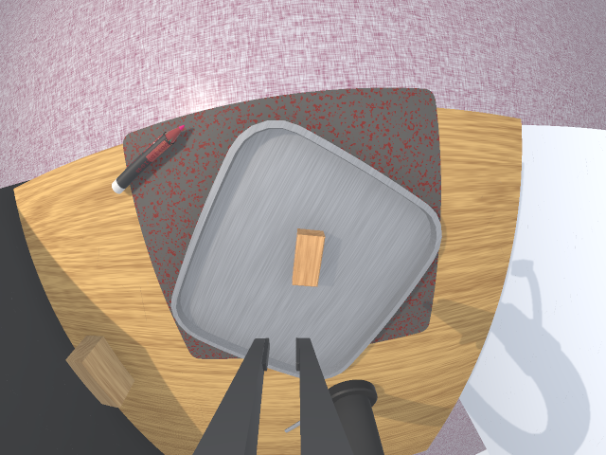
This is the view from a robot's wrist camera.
Has the surface at (329, 345) got more than 200 mm of space between it and the camera? Answer yes or no.
Yes

Has the block at (308, 257) got more than 100 mm of space between it and the camera? Answer yes or no.
Yes

Has the surface at (210, 304) got more than 160 mm of space between it and the camera? Answer yes or no.
Yes

